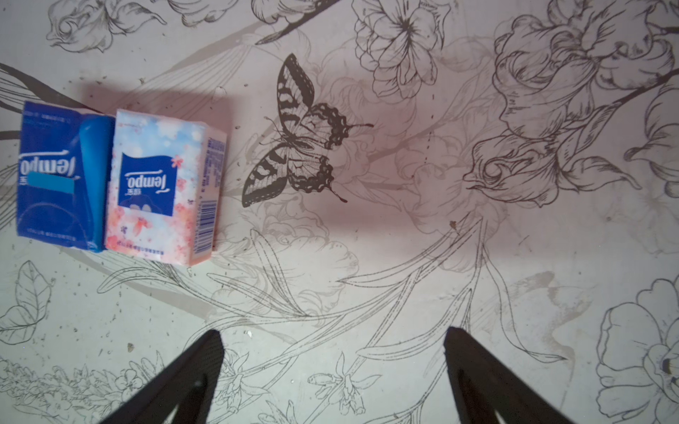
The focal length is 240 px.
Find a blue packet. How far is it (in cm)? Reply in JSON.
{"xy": [67, 137], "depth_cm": 13.0}
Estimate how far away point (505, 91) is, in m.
0.136
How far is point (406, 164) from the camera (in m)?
0.143
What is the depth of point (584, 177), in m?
0.135
